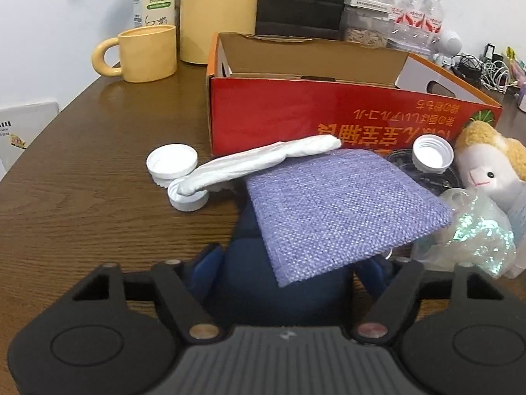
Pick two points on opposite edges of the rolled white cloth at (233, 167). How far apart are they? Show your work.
Real span ≈ 11.2 cm
Endpoints: (175, 186), (333, 135)
Apparent span = √((333 - 175)² + (186 - 135)²) = 166 px
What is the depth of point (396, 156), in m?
0.26
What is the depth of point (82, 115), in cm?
29.3
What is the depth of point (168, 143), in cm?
26.0
